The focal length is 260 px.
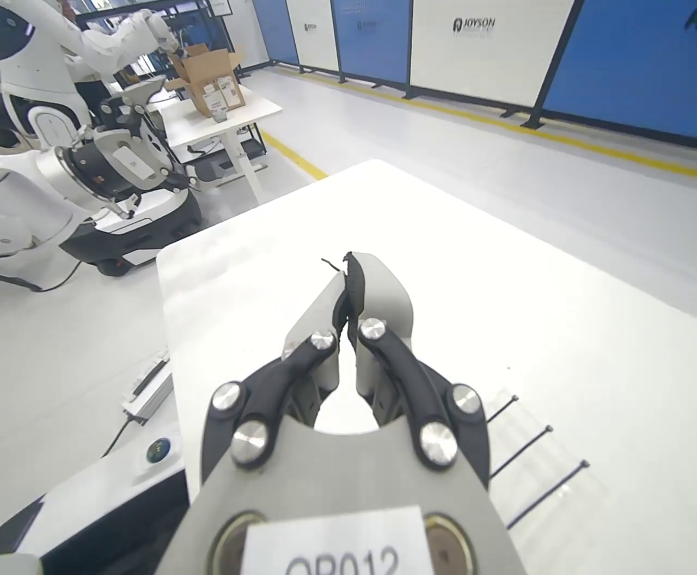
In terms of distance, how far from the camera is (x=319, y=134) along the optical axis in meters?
2.284

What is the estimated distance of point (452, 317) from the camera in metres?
0.342

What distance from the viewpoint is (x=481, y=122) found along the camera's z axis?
1.949 m

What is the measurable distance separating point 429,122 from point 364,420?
2.400m

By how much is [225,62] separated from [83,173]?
1251 mm

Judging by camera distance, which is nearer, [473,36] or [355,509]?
[355,509]

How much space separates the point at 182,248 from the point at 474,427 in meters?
0.613

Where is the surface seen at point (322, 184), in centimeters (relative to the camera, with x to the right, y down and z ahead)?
(-7.3, -21.9, 60.4)

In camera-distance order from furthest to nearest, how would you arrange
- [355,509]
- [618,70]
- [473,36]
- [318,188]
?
[473,36] → [618,70] → [318,188] → [355,509]

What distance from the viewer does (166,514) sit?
1.523 ft

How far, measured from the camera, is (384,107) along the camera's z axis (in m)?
2.422

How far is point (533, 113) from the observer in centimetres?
181.7

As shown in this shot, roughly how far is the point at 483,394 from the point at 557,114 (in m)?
2.286

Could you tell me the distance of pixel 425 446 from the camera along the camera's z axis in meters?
0.055

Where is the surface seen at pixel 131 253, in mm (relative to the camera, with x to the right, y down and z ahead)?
(-1417, -139, 1548)

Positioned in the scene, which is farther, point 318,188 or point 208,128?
point 208,128

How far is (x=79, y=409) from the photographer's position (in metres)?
1.092

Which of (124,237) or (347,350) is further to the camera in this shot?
(124,237)

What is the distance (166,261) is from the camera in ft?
1.640

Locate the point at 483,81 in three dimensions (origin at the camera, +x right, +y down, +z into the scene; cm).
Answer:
(103.3, -153.7, 196.2)

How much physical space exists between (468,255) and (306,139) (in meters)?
2.308

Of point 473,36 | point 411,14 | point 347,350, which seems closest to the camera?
point 347,350

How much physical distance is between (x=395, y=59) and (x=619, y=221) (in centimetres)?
243.4
